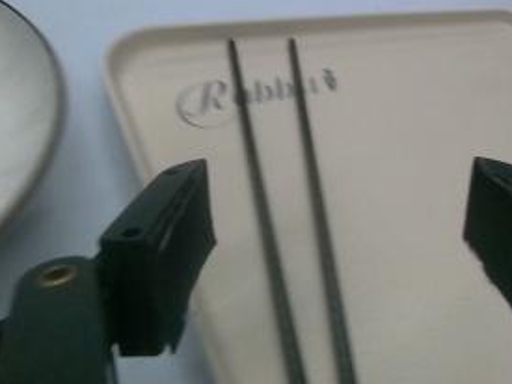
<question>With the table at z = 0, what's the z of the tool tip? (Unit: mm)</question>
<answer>The tips are 65 mm up.</answer>
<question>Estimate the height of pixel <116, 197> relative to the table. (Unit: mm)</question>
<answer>Its height is 0 mm.</answer>
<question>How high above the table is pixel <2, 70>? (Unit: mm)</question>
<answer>It's 17 mm up.</answer>
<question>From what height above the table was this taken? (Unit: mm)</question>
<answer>It's 151 mm up.</answer>
